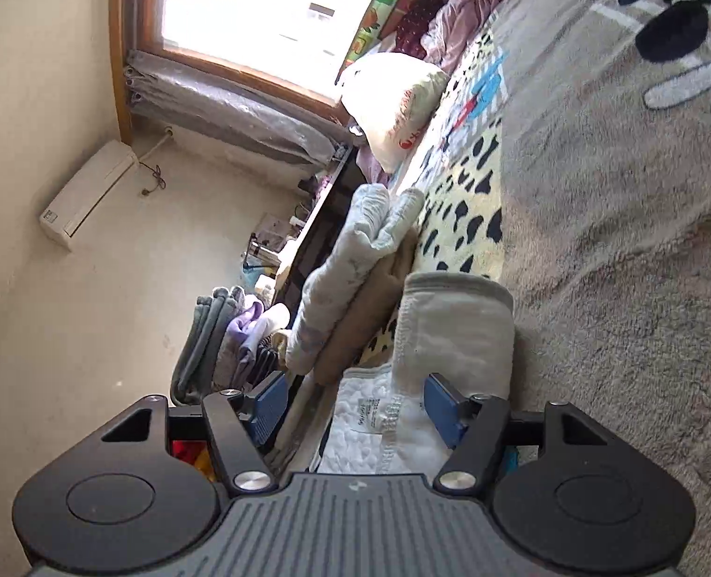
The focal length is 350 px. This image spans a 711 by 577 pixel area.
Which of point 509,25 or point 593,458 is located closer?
point 593,458

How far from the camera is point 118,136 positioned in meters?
2.042

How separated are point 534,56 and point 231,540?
0.465 metres

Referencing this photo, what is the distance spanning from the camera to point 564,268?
6.14 inches

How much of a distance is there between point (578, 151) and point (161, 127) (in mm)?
2788

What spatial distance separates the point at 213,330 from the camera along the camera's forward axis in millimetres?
590

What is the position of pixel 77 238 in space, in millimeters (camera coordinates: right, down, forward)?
(-1806, -338, 1726)

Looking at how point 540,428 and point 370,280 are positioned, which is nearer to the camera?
point 540,428

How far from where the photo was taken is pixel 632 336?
10.0 centimetres

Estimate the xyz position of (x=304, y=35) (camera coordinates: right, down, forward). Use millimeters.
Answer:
(-261, -1307, 1443)

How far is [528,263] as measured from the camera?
190 mm

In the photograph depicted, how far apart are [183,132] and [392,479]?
8.691 ft

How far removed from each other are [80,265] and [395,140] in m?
1.984

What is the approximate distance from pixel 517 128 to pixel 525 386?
0.248 meters

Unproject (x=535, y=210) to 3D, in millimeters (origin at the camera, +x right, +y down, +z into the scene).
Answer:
(119, -52, 206)

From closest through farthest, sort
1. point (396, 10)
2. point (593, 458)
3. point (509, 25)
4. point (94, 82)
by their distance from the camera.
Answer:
point (593, 458)
point (509, 25)
point (396, 10)
point (94, 82)

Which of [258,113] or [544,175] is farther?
[258,113]

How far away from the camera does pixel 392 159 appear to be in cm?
103.7

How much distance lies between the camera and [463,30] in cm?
79.7

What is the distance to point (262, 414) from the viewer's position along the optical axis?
9.6 centimetres

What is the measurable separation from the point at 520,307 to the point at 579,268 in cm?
4.4

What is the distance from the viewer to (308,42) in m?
1.474

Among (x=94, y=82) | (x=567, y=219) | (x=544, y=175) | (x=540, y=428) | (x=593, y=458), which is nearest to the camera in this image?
(x=593, y=458)
